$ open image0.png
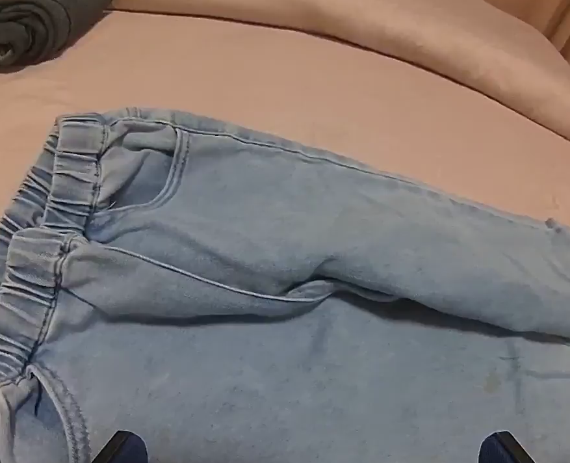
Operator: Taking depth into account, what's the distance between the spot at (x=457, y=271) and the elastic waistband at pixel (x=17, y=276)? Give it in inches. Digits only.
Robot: 9.9
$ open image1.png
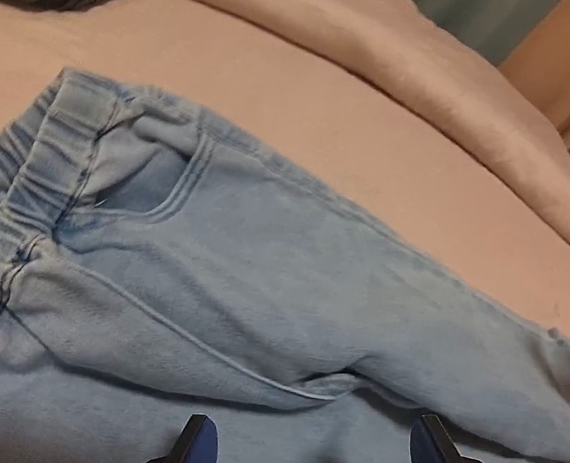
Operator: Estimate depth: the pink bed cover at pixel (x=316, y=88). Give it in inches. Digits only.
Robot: 17.7
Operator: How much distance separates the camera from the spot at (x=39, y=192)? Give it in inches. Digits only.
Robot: 6.0
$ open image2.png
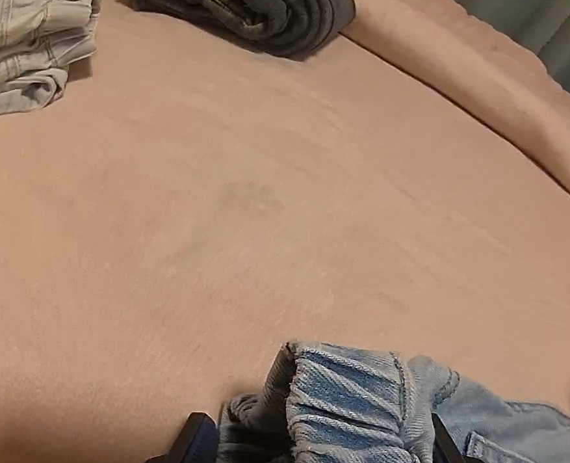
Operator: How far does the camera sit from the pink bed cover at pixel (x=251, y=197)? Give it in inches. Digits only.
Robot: 8.3
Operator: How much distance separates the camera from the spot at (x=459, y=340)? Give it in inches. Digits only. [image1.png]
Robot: 7.9
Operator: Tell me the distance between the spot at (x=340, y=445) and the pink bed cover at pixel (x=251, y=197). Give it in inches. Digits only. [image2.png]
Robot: 6.0
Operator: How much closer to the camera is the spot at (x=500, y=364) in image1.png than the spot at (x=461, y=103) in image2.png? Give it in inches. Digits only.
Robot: 12.5
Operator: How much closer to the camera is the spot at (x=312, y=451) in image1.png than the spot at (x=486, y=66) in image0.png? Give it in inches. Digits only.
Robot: 16.7
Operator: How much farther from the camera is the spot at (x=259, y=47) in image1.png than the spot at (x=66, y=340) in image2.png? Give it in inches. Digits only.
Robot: 13.5
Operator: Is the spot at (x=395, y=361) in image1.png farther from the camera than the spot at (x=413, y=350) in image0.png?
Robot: no
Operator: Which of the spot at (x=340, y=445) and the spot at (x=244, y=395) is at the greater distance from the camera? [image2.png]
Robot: spot at (x=244, y=395)
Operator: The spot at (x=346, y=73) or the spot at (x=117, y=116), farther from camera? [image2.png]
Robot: spot at (x=346, y=73)
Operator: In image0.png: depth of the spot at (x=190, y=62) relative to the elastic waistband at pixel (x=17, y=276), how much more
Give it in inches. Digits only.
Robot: 10.7
